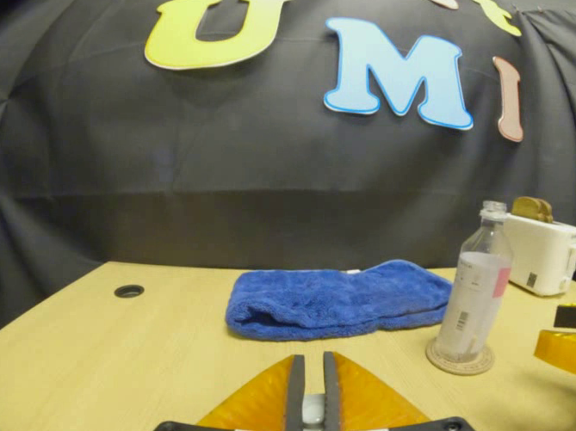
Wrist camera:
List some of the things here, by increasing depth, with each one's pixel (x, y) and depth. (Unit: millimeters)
- clear plastic bottle: [486, 259]; 243 mm
- round cork coaster: [484, 361]; 261 mm
- blue towel: [268, 304]; 351 mm
- blue letter M: [364, 48]; 510 mm

